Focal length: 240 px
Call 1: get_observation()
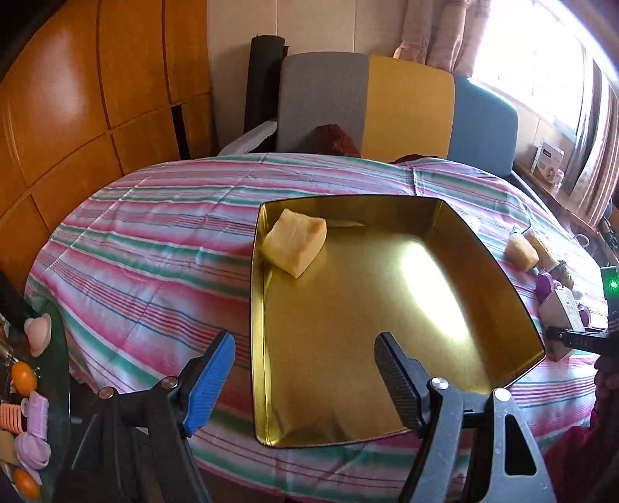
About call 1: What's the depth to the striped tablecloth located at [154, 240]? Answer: 323mm.
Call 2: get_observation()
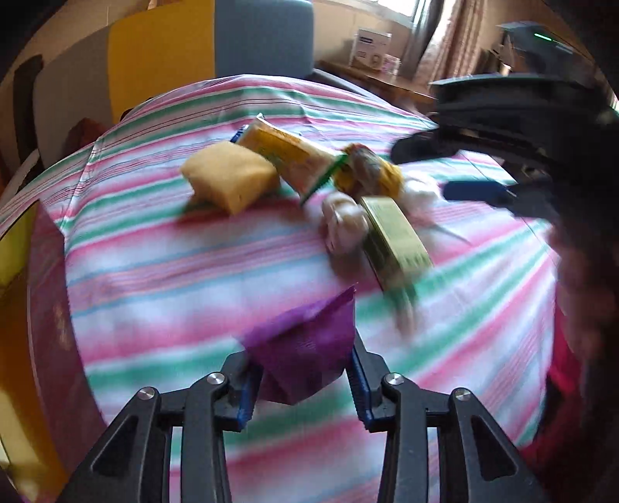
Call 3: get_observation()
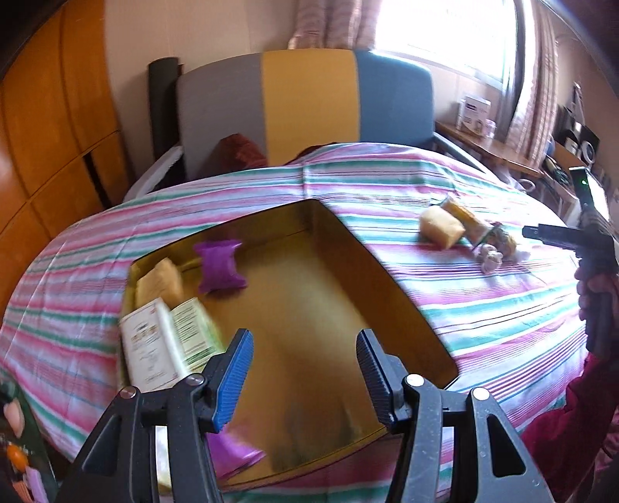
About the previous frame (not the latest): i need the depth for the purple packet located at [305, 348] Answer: 86mm.
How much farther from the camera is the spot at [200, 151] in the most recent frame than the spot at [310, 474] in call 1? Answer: 696mm.
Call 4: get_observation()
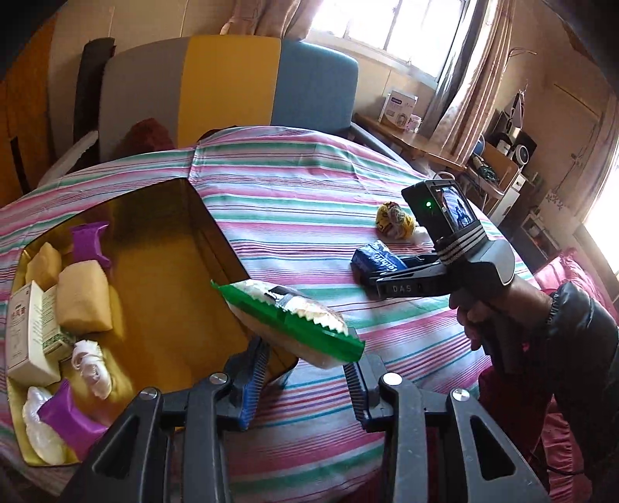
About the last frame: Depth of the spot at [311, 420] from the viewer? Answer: 168mm.
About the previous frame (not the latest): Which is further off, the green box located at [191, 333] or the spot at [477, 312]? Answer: The spot at [477, 312].
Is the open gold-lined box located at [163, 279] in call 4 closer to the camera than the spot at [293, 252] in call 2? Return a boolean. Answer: False
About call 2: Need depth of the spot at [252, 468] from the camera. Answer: 89mm.
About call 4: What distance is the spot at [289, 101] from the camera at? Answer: 785mm.
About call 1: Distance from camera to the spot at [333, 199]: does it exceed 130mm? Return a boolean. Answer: True
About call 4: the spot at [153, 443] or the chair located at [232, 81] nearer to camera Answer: The spot at [153, 443].
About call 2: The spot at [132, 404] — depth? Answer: 55mm.
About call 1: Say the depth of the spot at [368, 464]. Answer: 138mm.
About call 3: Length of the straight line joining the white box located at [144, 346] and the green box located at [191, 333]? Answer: 48mm.
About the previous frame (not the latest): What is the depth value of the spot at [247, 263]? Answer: 304mm.
